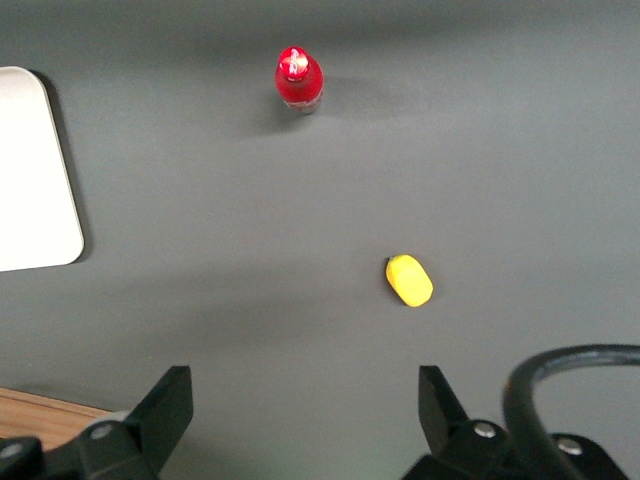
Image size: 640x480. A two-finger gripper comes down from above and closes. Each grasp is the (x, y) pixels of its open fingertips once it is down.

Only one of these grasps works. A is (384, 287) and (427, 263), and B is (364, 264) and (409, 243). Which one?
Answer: A

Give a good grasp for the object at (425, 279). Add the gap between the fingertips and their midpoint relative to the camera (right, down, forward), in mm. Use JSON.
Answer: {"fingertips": [[387, 290], [427, 265]], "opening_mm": 70, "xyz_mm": [121, 55, 565]}

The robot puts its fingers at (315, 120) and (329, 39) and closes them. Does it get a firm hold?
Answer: No

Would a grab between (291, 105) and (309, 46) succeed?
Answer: Yes

